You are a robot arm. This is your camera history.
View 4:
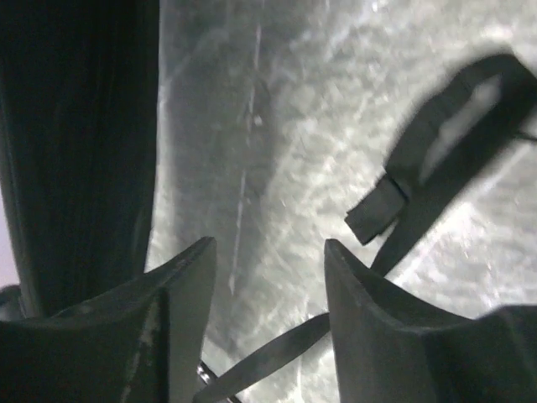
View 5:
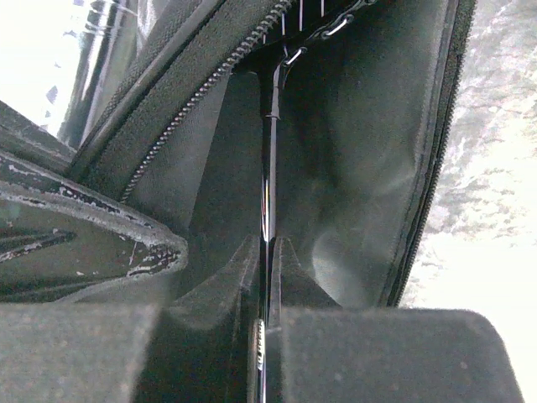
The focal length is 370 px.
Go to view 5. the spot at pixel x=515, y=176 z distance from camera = 25 centimetres
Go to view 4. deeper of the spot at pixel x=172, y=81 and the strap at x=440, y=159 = The spot at pixel x=172, y=81
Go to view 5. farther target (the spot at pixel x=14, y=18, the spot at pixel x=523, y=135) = The spot at pixel x=14, y=18
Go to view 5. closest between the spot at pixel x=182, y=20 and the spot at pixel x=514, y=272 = The spot at pixel x=182, y=20
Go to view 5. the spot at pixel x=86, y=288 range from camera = 11 centimetres
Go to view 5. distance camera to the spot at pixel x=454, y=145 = 27 centimetres
